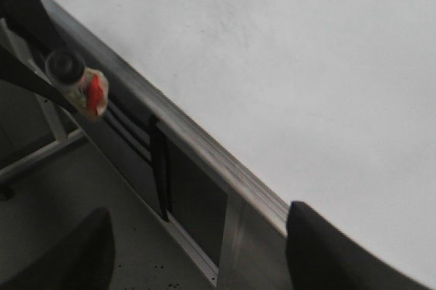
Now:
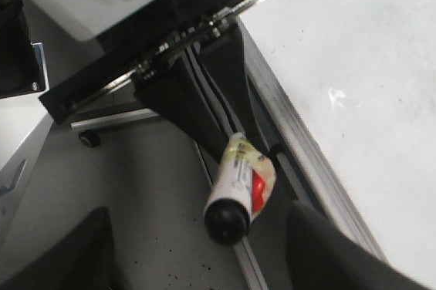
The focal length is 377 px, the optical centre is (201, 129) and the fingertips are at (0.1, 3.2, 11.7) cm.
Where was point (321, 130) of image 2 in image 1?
[159, 78]
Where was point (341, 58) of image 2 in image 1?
[154, 15]
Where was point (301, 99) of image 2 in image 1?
[138, 60]
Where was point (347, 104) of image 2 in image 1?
[169, 50]
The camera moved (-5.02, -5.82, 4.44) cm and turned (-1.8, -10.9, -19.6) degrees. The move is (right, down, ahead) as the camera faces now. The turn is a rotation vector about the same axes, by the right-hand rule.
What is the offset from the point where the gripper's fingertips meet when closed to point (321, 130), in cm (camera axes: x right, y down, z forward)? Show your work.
Same point in image 1: (159, 78)
Lens distortion: small
With the camera's turn undone = (159, 78) rotated by (1.8, 10.9, 19.6) degrees = (251, 67)
Shift in x = 251 - 321 = -70 px
Pixels from centre = 251 - 201 = 50 px
Depth = (focal length * move right - pixels from centre * move ahead) / shift = (377 * (-5.02) - 50 * 4.44) / (-70) = (-1892.54 - 222) / (-70) = -2114.54 / (-70) = 30.2 cm
Right of the camera = (x - centre x) * depth / focal length = (321 - 201) * 30.2 / 377 = 9.6 cm
Down from the camera = (y - centre y) * depth / focal length = (130 - 129) * 30.2 / 377 = 0.1 cm
Offset = (right, down, depth) - fingertips = (9.6, 0.1, 30.2) - (0.1, 3.2, 11.7) = (9.5, -3.1, 18.5) cm
Between the fingers? no
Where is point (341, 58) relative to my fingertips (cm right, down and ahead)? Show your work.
Same point in image 1: (154, 15)
Lens distortion: small
With the camera's turn undone = (154, 15) rotated by (1.8, 10.9, 19.6) degrees = (268, 5)
Shift in x = 268 - 341 = -73 px
Pixels from centre = 268 - 201 = 67 px
Depth = (focal length * move right - pixels from centre * move ahead) / shift = (377 * (-5.02) - 67 * 4.44) / (-73) = (-1892.54 - 297.48) / (-73) = -2190.02 / (-73) = 30.0 cm
Right of the camera = (x - centre x) * depth / focal length = (341 - 201) * 30.0 / 377 = 11.1 cm
Down from the camera = (y - centre y) * depth / focal length = (58 - 129) * 30.0 / 377 = -5.6 cm
Offset = (right, down, depth) - fingertips = (11.1, -5.6, 30.0) - (0.1, 3.2, 11.7) = (11.0, -8.8, 18.3) cm
Between the fingers? no
